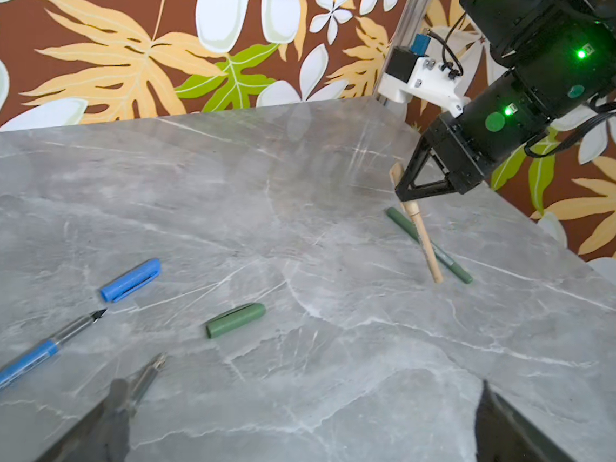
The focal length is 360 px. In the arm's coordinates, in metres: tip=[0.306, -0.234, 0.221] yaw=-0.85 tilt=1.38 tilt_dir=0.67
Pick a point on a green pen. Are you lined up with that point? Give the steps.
Green pen: at (460, 273)
Where the gripper would land, going straight down: below the picture
Gap right in the picture ≈ 0.263 m
Gap up in the picture ≈ 0.279 m
Picture right, in the arm's axes = (cos(yaw), sin(yaw)) = (cos(-0.85), sin(-0.85)) = (0.660, -0.751)
Picture up, in the arm's axes = (-sin(yaw), cos(yaw)) = (0.751, 0.660)
Move = gap right × picture right + gap up × picture up = 0.263 × (0.660, -0.751) + 0.279 × (0.751, 0.660) = (0.383, -0.013) m
New position = tip + move = (0.306, -0.234) + (0.383, -0.013) = (0.689, -0.247) m
Distance to move = √(0.383² + (-0.013)²) = 0.383 m
Lined up (within 0.02 m)? 0.383 ≥ 0.02, so no
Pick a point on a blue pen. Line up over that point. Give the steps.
Blue pen: at (45, 349)
Where the gripper would land, going straight down: below the picture
Gap right in the picture ≈ -0.151 m
Gap up in the picture ≈ 0.115 m
Picture right, in the arm's axes = (cos(yaw), sin(yaw)) = (cos(-0.85), sin(-0.85)) = (0.660, -0.751)
Picture up, in the arm's axes = (-sin(yaw), cos(yaw)) = (0.751, 0.660)
Move = gap right × picture right + gap up × picture up = -0.151 × (0.660, -0.751) + 0.115 × (0.751, 0.660) = (-0.013, 0.189) m
New position = tip + move = (0.306, -0.234) + (-0.013, 0.189) = (0.293, -0.045) m
Distance to move = √((-0.013)² + 0.189²) = 0.189 m
Lined up to begin with (within 0.02 m)? 0.189 ≥ 0.02, so no
